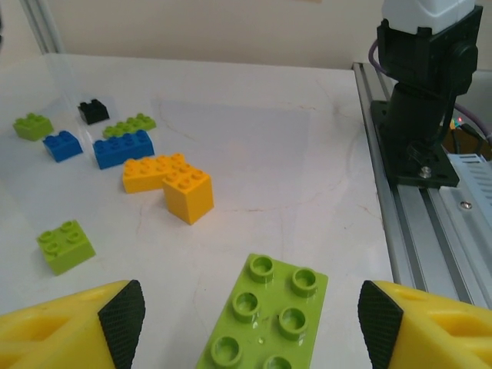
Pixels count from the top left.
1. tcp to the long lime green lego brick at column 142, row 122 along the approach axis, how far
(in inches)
Roughly 13.3 inches.
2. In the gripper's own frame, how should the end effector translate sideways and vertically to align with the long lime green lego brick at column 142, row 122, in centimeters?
It's 14.6 centimeters to the left and 3.1 centimeters down.
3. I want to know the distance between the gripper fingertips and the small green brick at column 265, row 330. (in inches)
It's 0.5 inches.
